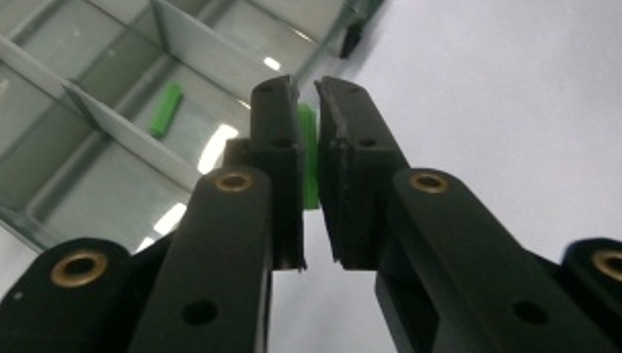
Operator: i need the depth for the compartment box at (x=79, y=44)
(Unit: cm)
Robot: ~19.9 cm
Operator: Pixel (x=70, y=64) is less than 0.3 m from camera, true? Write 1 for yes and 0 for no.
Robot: 1
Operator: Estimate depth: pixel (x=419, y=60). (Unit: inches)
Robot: ~9.1 in
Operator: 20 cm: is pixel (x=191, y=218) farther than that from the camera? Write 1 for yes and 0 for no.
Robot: 0
